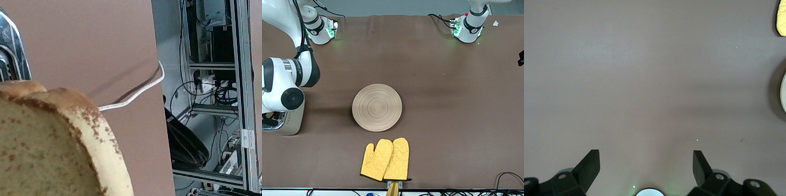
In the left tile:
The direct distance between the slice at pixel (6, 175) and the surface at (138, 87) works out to 61.4 centimetres.
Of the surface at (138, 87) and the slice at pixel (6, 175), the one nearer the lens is the slice at pixel (6, 175).
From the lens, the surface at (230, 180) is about 164.2 centimetres away.
